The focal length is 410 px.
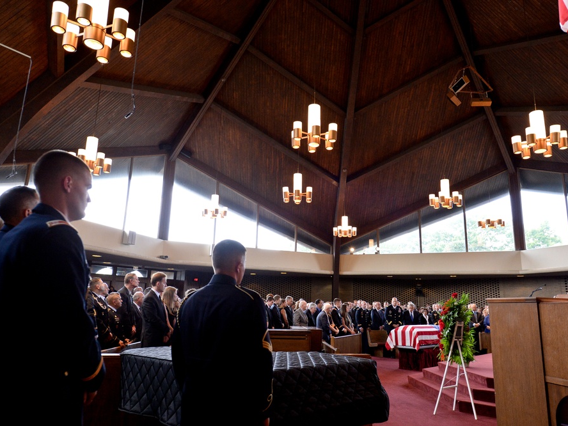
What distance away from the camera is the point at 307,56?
9.64 metres

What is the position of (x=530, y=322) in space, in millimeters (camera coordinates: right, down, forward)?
(1715, 758, 2794)

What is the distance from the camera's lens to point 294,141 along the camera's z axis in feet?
22.7

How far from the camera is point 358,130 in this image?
11242 mm

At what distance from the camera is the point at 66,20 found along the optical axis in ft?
13.1

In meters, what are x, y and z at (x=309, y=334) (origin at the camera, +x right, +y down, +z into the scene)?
(0.27, 1.28, 4.31)

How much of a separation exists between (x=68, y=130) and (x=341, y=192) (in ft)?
24.1

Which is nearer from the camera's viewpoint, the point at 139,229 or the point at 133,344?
the point at 133,344

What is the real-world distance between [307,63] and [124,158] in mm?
5465

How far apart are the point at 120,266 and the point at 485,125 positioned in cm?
1155

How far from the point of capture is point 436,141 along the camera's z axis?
1165 centimetres

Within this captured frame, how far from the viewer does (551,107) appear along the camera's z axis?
972 cm

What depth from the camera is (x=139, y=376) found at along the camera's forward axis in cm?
228

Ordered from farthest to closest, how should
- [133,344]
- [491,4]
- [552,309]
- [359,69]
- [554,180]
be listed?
[554,180] → [359,69] → [491,4] → [133,344] → [552,309]

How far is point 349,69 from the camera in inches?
390

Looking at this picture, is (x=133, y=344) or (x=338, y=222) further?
(x=338, y=222)

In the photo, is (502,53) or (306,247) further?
(306,247)

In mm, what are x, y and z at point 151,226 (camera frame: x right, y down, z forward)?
(-3795, 376, 11875)

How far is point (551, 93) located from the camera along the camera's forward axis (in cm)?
950

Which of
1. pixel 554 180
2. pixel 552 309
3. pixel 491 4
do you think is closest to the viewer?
pixel 552 309

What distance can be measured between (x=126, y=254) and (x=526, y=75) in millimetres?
10692

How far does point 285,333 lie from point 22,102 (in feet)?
18.1

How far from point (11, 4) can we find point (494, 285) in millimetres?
14506
